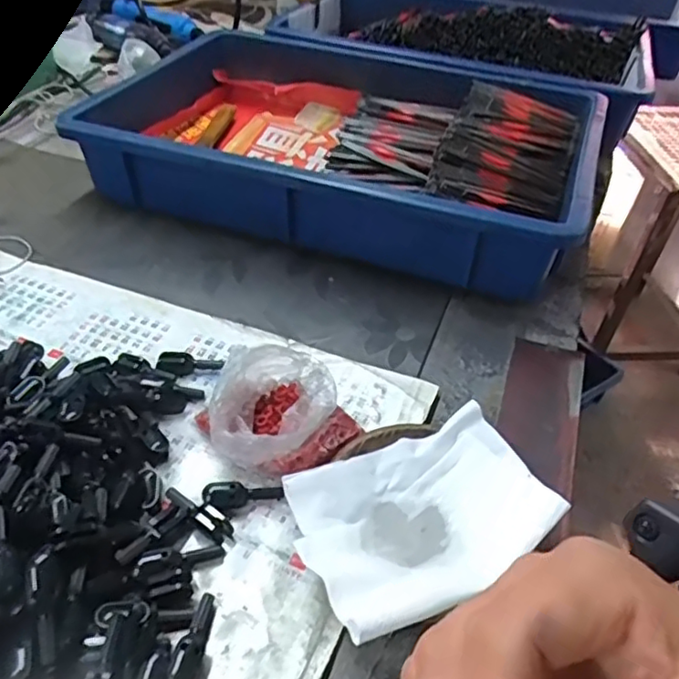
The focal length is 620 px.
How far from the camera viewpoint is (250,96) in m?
0.732

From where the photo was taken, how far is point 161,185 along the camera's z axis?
52.1 cm

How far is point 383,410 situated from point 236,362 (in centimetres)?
9.6

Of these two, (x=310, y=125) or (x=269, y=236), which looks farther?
(x=310, y=125)

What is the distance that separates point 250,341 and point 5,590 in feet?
0.708

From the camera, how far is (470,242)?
16.96 inches

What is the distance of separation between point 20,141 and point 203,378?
0.421 m

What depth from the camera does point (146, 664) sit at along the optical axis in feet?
0.867

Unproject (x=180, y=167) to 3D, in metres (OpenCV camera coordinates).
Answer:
(-0.128, -0.139, 0.497)

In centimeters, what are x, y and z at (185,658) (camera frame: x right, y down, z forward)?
(-6.7, 13.9, 26.8)

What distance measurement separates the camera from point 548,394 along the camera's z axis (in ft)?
1.319

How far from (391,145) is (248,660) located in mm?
469

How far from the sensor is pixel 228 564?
311mm

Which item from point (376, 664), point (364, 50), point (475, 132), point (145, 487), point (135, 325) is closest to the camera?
point (376, 664)

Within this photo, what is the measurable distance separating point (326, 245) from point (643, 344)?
1.073 meters

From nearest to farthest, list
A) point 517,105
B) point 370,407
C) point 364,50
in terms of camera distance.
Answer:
point 370,407 → point 517,105 → point 364,50

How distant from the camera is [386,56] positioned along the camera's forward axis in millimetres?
678

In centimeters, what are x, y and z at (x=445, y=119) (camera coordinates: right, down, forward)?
(10.4, -21.6, 60.4)

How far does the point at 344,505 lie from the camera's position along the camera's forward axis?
32.5 cm

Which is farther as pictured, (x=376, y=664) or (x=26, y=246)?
(x=26, y=246)

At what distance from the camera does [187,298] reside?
473 millimetres

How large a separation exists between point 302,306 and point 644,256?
0.940 m

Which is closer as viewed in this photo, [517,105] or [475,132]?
[475,132]
